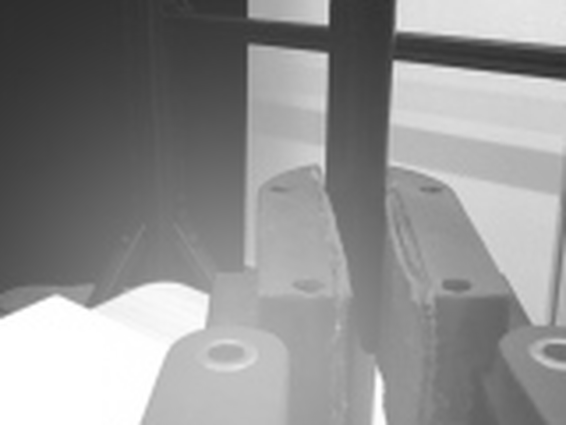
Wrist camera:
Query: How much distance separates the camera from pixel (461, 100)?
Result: That's 1.41 m.
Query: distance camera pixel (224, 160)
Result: Depth: 1.47 m.
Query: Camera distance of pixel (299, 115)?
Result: Somewhere near 1.64 m.
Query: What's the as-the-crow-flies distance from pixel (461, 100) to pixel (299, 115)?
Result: roughly 0.38 m
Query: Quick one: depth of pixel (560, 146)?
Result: Around 1.32 m.
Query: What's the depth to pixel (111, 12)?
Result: I'd estimate 1.48 m.
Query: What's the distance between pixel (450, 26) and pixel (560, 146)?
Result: About 0.28 m apart.
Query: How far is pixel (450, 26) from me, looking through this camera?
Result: About 1.35 m.
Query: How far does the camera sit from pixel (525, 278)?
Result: 1.43 m.
